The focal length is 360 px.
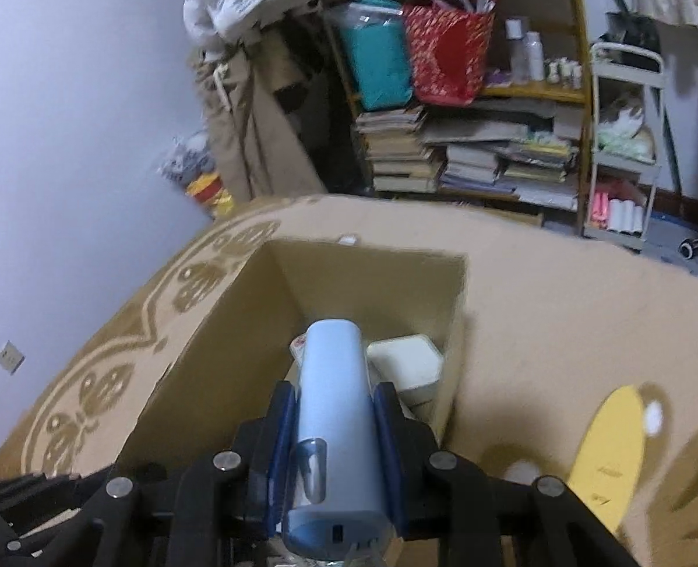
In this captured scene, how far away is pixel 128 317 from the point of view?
0.446 meters

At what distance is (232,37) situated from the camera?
0.662m

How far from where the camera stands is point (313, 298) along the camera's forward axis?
0.283 metres

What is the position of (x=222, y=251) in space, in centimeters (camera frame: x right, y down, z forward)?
(-18.4, -4.8, 50.1)

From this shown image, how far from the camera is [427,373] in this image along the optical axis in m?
0.234

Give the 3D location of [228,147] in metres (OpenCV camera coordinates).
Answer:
(-0.373, -0.431, 1.026)

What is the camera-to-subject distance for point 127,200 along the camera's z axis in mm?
1026

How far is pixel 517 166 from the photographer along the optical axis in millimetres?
917

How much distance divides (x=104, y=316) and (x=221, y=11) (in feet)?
3.387

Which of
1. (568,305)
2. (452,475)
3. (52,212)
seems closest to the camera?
(452,475)

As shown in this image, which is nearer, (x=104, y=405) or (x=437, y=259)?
(x=437, y=259)

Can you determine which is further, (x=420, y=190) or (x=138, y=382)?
(x=420, y=190)

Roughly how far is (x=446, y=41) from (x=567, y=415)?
2.581 ft

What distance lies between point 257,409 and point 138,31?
4.294 feet

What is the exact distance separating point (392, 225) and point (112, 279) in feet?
3.502

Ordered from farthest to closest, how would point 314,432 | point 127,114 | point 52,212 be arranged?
1. point 127,114
2. point 52,212
3. point 314,432

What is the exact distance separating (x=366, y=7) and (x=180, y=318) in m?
0.855

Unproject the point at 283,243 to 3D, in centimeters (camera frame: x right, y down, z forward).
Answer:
(-4.6, -2.8, 24.8)

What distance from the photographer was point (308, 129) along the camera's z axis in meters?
1.151

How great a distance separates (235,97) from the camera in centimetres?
92.1

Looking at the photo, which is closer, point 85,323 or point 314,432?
point 314,432

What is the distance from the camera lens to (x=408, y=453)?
3.22 inches

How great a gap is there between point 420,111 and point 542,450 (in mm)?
933
